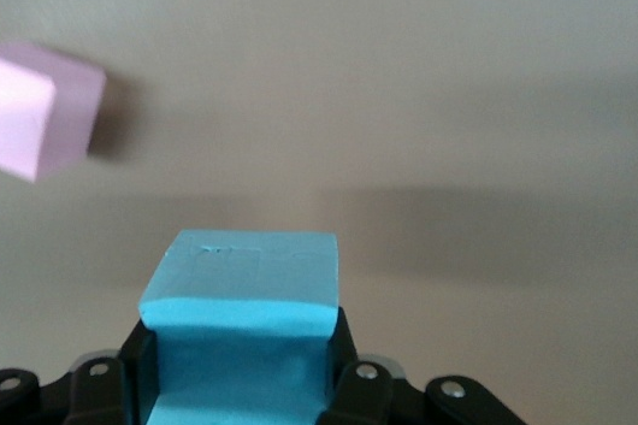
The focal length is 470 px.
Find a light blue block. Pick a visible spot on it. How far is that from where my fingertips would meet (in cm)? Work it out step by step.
Where the fingertips would meet: pixel (245, 344), depth: about 16.4 cm
Light blue block: pixel (240, 304), depth: about 13.2 cm
Ahead = object depth - fingertip depth = 13.2 - 16.4 = -3.2 cm
Right of the fingertips: about 0.1 cm
Down from the fingertips: about -2.4 cm
Straight-line distance = sqrt(ahead^2 + right^2 + down^2) = sqrt((-3.2)^2 + 0.1^2 + (-2.4)^2) = 4.0 cm
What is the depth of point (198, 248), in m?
0.167
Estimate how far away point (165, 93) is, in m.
0.310
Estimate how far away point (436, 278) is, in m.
0.317
